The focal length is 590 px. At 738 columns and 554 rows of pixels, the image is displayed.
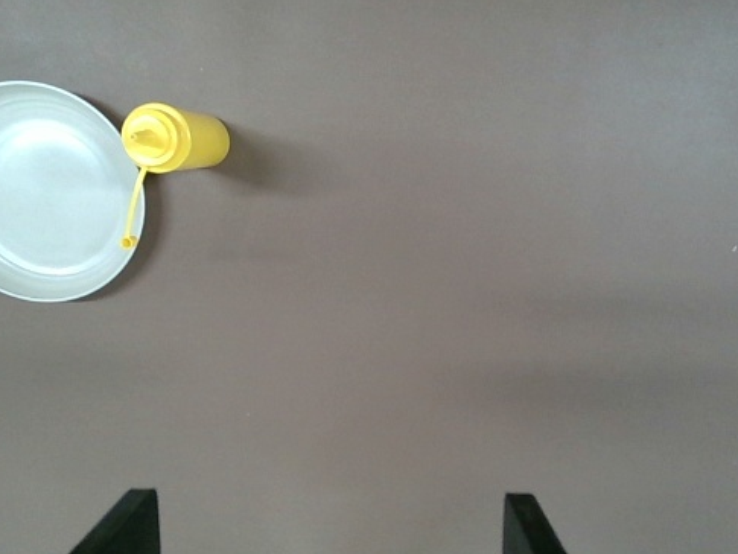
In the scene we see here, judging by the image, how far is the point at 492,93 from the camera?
0.535 meters

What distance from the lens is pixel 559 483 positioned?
24.21 inches

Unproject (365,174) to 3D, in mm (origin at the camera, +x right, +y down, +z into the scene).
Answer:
(-3, -95, 550)

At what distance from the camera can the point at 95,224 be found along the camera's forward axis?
21.97 inches

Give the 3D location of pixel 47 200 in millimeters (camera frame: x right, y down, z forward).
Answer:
(-301, -72, 555)

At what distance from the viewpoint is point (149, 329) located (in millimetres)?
585

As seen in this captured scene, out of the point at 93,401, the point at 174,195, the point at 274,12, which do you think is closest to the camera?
the point at 274,12

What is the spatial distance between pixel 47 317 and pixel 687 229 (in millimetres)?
630

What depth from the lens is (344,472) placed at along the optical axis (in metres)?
0.614

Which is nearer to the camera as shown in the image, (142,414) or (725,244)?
(725,244)

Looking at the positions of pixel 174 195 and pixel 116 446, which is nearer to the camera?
pixel 174 195

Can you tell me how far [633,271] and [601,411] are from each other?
0.148 m

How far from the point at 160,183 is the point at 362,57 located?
0.220 metres

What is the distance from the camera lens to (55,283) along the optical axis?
56.1 cm

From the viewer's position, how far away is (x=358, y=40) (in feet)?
1.725

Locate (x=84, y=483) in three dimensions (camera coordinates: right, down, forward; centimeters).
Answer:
(-30.3, 22.0, 62.0)

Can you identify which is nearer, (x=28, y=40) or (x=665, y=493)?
(x=28, y=40)

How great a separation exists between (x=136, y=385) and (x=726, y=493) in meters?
0.633

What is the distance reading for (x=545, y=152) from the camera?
0.546 meters

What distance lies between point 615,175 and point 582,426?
256 mm

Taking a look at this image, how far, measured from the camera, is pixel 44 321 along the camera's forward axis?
584mm

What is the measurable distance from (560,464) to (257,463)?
31.8cm

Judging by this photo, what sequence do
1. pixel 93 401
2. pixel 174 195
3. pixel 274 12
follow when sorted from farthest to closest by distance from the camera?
pixel 93 401
pixel 174 195
pixel 274 12
